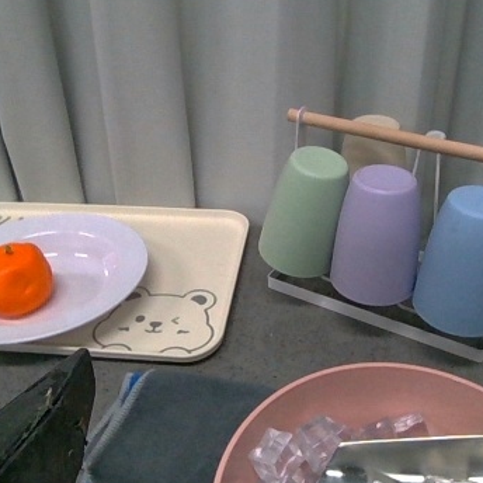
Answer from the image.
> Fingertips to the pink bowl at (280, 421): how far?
0.255 m
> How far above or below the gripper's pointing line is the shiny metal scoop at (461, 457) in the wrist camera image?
Down 0.184 m
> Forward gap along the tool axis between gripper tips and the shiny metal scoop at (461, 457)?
0.126 m
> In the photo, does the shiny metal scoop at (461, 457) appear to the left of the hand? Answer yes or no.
No
